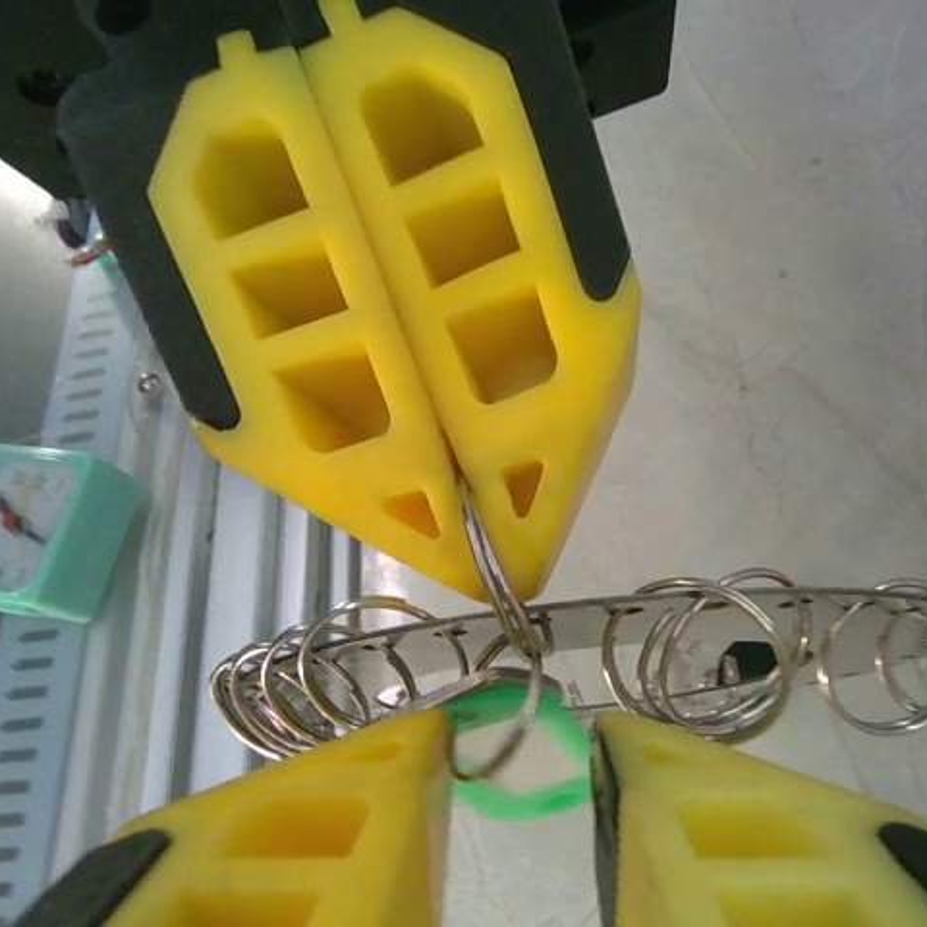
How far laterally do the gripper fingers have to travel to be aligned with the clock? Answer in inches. Left 7.2 inches
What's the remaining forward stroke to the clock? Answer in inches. 6.9 inches
